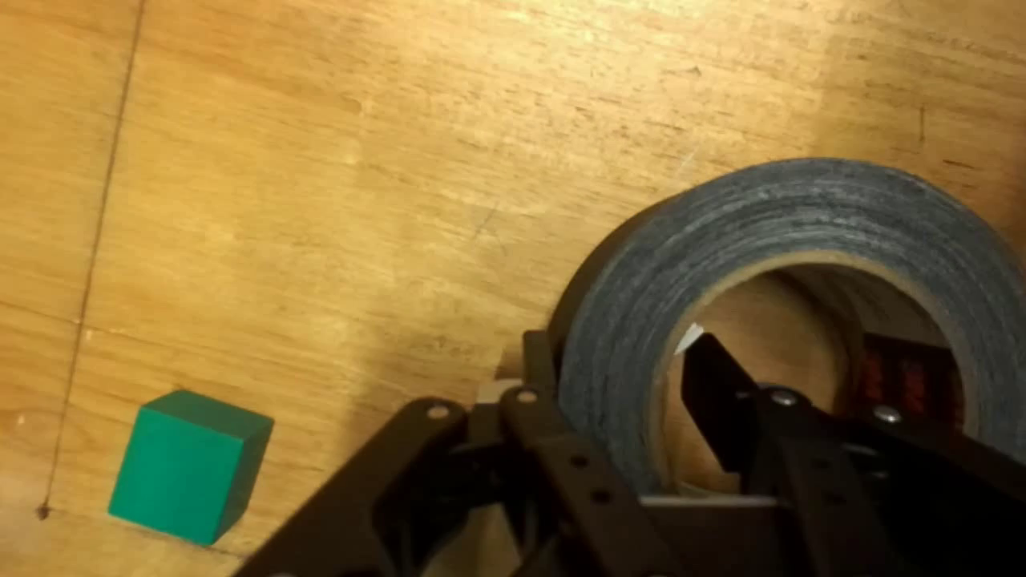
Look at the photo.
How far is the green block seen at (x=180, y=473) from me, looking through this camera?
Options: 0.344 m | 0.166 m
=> 0.166 m
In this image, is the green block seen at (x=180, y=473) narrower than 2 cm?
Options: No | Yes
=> No
